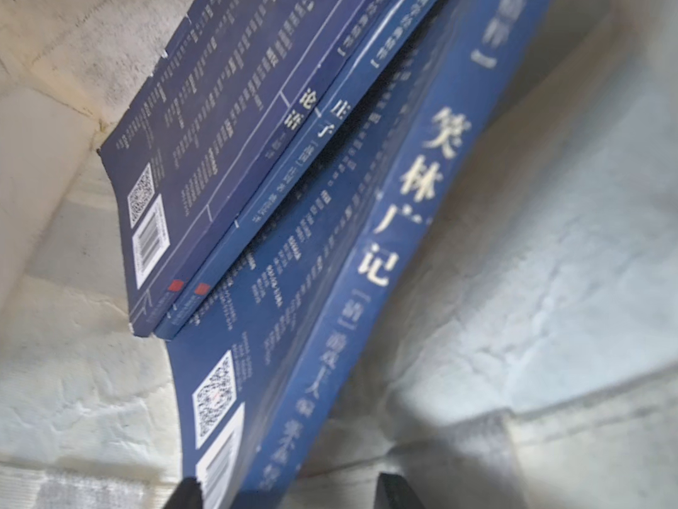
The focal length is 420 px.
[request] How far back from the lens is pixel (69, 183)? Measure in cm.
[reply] 20.6
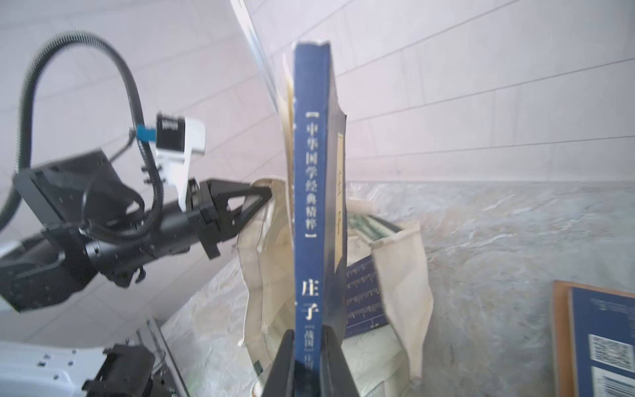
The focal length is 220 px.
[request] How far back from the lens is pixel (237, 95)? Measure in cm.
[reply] 77.7
